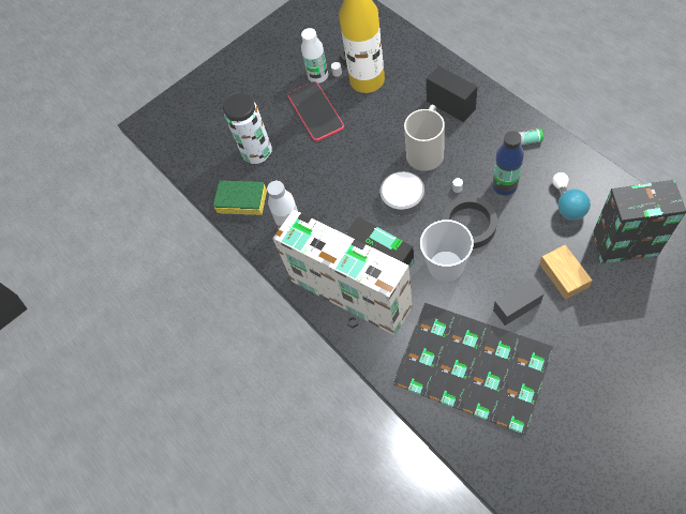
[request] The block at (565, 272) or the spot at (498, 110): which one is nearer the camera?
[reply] the block at (565, 272)
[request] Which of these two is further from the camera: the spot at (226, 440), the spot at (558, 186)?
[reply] the spot at (226, 440)
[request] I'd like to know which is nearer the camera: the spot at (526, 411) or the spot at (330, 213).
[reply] the spot at (526, 411)
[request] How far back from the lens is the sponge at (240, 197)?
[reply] 133cm
